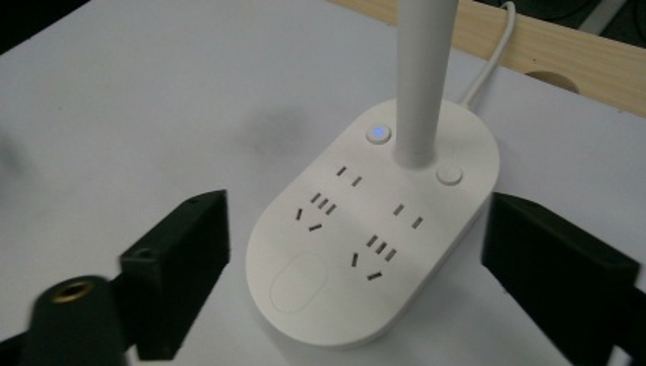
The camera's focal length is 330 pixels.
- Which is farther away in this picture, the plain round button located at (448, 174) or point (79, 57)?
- Point (79, 57).
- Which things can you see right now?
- I can see a white outlet base with buttons and an upright post, a white cable, a pale tabletop, a strip of light wood and my black gripper fingers.
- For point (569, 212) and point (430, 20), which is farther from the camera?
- Point (569, 212).
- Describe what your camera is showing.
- My two dark gripper fingers are on either side of a white, rounded outlet unit with a post, standing on a pale table with a cable running off behind it.
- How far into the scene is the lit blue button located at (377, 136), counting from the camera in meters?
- Approx. 0.214 m.
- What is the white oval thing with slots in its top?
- It is a power strip base with outlets and a post rising from it.
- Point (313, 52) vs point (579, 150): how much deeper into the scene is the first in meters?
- Approx. 0.098 m.
